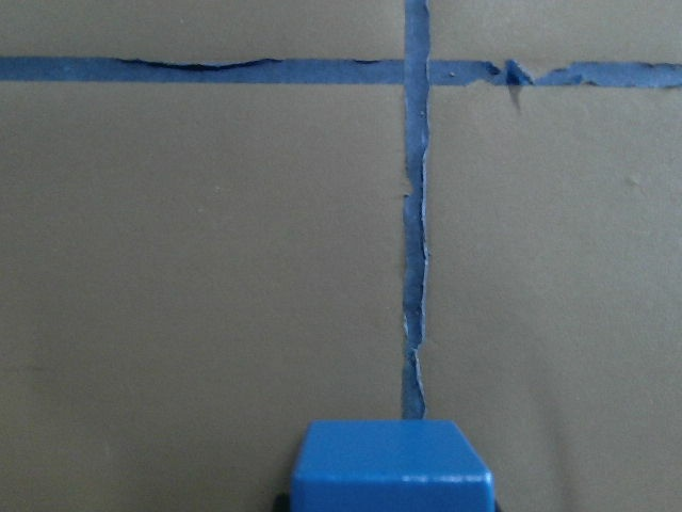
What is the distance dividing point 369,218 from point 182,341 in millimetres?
82

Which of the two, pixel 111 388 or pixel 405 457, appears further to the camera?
pixel 111 388

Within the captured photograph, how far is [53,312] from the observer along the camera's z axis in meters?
0.182

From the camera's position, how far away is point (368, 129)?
0.611 ft

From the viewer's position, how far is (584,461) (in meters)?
0.176

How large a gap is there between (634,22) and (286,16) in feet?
0.439

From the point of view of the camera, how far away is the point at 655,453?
176 millimetres

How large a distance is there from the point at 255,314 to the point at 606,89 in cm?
15.7

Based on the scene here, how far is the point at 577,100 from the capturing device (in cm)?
18.6

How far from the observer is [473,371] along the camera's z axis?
0.179 metres

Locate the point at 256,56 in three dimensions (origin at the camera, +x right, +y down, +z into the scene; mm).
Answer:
(-33, -76, 189)

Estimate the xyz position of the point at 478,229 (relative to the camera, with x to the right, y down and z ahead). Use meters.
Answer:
(0.051, -0.009, 0.183)

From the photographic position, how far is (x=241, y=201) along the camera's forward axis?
7.28 inches

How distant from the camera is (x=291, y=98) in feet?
0.615

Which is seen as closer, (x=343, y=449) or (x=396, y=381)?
(x=343, y=449)

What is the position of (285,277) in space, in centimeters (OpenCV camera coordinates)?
(-2.1, 0.9, 18.2)

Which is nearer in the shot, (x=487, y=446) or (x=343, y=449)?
(x=343, y=449)

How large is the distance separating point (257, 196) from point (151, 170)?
4.1 centimetres

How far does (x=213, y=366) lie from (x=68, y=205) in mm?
82

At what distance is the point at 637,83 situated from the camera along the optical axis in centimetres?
18.6

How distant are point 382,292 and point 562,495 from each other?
0.096 metres
